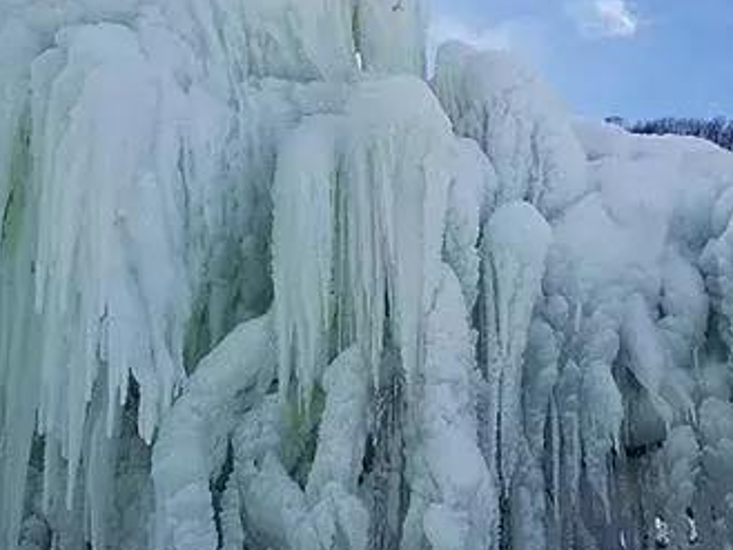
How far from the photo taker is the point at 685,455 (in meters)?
6.87

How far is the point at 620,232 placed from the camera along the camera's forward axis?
7.00 m

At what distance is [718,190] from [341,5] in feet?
7.52

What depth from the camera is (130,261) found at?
6.06 metres

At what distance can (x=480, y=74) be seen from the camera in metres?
7.36

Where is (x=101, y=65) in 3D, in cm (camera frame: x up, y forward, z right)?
(94, 618, -118)

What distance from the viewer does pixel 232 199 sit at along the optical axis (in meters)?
6.68

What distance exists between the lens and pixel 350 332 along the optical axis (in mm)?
6538

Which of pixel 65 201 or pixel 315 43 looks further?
pixel 315 43

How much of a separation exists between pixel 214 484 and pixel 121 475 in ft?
2.29

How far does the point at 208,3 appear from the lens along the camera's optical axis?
6928 mm

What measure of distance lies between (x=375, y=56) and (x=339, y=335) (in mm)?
1646

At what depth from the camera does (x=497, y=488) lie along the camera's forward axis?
6568 mm

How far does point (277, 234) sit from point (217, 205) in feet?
1.21

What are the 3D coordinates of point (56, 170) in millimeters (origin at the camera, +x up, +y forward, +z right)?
(460, 6083, -1345)

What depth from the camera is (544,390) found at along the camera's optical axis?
22.2 ft

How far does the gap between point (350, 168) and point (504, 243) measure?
0.83 meters

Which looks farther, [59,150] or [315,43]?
[315,43]

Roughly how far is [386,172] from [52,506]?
240 cm

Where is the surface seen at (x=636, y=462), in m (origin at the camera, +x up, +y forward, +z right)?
(-1.00, 7.21, 1.43)
